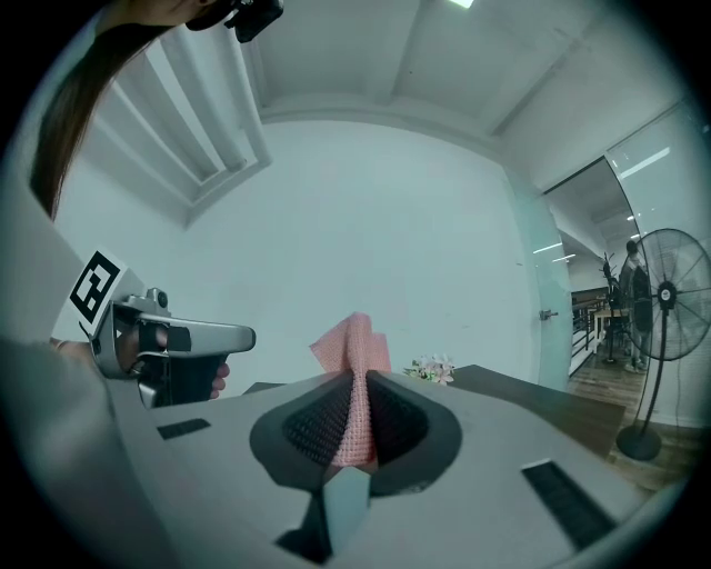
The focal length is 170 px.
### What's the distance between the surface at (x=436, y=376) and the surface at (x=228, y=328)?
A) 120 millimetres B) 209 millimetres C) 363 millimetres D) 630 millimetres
D

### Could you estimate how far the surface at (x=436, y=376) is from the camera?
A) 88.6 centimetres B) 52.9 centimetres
B

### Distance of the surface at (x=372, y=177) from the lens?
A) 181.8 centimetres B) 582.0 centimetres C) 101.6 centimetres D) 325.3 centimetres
C

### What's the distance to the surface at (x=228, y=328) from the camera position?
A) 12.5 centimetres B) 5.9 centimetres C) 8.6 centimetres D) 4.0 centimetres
A

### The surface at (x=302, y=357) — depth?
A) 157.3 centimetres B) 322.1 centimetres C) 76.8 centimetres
C

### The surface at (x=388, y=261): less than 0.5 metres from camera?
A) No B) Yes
A

